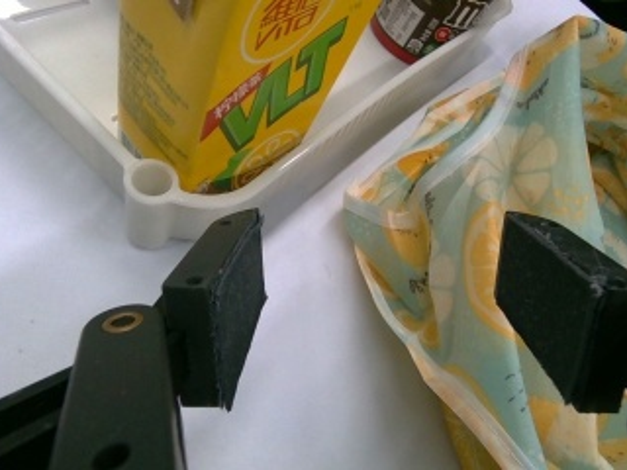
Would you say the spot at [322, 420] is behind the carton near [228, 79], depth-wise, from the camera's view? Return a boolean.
True
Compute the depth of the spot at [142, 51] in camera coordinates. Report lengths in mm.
Estimated at 120 mm.
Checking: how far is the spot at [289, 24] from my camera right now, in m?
Maybe 0.112 m.
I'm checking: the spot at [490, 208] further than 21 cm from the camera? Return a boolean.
False
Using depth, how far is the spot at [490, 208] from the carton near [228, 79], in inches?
My estimate is 3.8 in.
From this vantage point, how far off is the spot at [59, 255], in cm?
Roughly 15.9 cm from the viewpoint.
